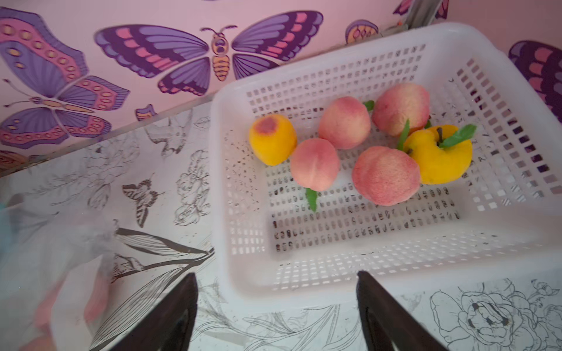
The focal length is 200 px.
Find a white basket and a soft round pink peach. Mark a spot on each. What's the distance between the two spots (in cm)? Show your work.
White basket: at (449, 238), depth ≈ 23.9 cm
Soft round pink peach: at (385, 174), depth ≈ 23.0 cm
Offset across the image ≈ 11.0 cm
Depth offset = 23.9 - 23.0 = 0.9 cm
Total distance = sqrt(offset across the image^2 + depth offset^2) = sqrt(11.0^2 + 0.9^2) = 11.0 cm
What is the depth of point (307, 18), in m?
0.36
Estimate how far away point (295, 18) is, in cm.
35.6
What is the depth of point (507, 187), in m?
0.23
